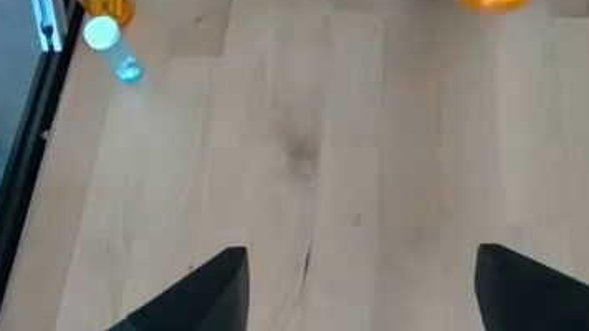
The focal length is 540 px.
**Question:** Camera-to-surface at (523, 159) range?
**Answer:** The surface at (523, 159) appears at a camera distance of 409 mm.

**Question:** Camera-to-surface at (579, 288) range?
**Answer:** The surface at (579, 288) appears at a camera distance of 79 mm.

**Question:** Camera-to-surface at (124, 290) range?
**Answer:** The surface at (124, 290) appears at a camera distance of 412 mm.

